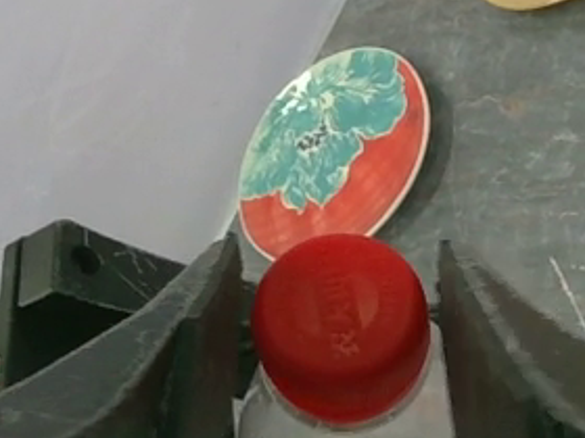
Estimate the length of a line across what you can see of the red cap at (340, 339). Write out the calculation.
True size: about 3.3 cm
Edge pixels: (340, 236), (340, 422)
Size in the image = 422 - 236 = 186 px
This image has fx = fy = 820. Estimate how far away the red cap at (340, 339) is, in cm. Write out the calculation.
Depth = focal length * true size / size in the image = 820 * 3.3 / 186 = 14.5 cm
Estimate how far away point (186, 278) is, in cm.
12.4
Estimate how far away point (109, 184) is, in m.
0.809
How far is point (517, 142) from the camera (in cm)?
64.9
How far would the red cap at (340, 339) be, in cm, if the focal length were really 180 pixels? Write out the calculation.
Depth = focal length * true size / size in the image = 180 * 3.3 / 186 = 3.2 cm
